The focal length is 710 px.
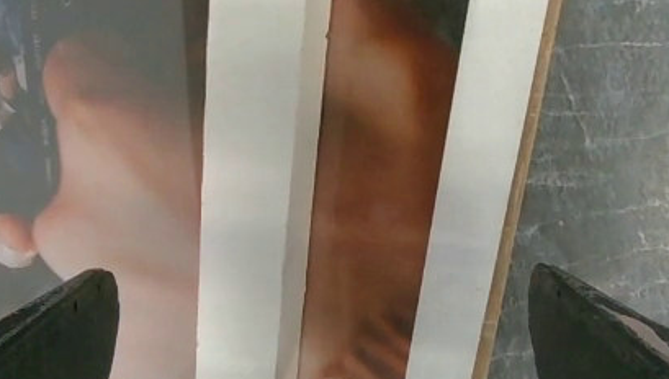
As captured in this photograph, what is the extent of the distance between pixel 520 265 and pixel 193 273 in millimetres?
85

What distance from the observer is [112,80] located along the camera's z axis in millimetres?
181

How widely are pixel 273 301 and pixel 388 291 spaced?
0.094 ft

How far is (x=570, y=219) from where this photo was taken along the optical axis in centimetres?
16.5

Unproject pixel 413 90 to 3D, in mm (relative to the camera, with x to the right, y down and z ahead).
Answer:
(18, -22, 161)

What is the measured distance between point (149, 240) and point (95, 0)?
6.4cm

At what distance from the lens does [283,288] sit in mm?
175

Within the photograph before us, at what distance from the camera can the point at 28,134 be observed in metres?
0.192

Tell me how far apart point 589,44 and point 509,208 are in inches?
1.58

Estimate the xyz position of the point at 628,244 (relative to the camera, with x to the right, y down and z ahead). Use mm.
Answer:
(68, 13, 164)

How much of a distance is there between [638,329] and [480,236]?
2.47 inches

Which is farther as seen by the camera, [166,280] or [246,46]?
[166,280]

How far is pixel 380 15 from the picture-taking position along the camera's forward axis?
15.9cm

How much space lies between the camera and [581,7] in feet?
0.498

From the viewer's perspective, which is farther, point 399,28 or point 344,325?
point 344,325

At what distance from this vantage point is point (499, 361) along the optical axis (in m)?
0.180

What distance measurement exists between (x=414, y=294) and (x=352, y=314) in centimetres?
1.7

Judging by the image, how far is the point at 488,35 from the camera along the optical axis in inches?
6.04

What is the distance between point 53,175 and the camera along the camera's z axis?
194mm

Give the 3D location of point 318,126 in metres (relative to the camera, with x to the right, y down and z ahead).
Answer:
(-0.004, -0.015, 0.168)

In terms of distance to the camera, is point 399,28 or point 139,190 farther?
point 139,190
